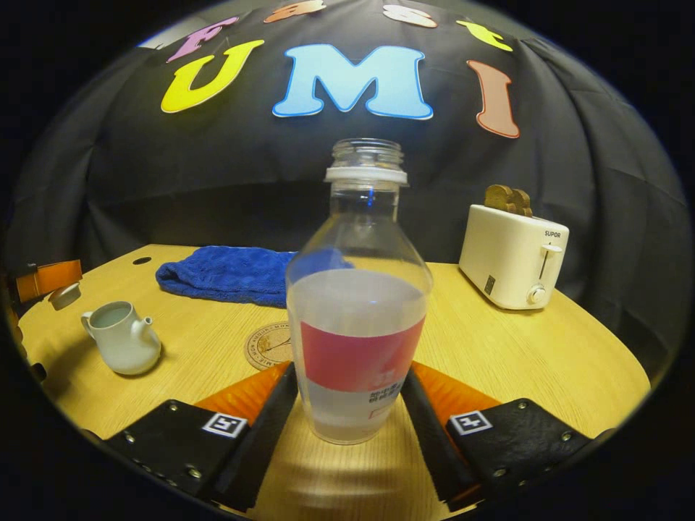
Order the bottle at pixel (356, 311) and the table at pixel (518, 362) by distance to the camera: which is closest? the bottle
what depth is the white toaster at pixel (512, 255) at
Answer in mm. roughly 259 millimetres
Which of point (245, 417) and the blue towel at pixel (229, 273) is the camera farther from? the blue towel at pixel (229, 273)
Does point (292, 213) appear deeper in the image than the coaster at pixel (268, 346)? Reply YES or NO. YES
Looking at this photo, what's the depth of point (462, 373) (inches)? roughly 7.0 inches
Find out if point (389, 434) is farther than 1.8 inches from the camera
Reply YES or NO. YES
